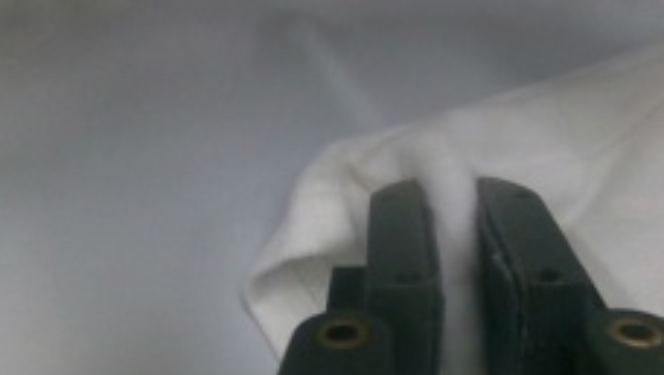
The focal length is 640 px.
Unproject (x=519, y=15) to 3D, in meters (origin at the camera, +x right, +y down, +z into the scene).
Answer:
(0.046, -0.042, 0.152)

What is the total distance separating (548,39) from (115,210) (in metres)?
0.104

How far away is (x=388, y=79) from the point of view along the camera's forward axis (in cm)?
14.2

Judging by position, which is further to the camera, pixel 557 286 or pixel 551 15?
pixel 551 15

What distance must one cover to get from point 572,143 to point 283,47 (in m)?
0.069

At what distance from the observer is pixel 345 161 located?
112mm

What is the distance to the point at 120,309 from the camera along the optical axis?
116 mm

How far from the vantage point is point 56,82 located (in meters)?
0.144

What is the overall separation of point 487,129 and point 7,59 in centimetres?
10.7

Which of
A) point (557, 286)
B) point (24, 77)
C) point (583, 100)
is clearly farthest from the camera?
point (24, 77)

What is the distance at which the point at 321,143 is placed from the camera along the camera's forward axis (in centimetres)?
13.3

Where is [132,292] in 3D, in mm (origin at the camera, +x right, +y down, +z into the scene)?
(-35, 19, 117)

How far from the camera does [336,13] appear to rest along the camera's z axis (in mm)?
154

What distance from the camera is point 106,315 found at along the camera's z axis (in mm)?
115

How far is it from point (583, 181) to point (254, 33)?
8.2 centimetres

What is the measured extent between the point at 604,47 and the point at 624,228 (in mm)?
59

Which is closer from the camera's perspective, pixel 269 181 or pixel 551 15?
pixel 269 181

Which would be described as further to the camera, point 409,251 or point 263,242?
point 263,242

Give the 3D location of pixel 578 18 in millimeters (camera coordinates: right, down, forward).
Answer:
(61, -42, 151)

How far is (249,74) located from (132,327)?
0.198ft

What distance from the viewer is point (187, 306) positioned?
4.53 inches

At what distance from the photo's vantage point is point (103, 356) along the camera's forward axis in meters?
0.111

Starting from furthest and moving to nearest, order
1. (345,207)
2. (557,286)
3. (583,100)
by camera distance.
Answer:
(583,100), (345,207), (557,286)
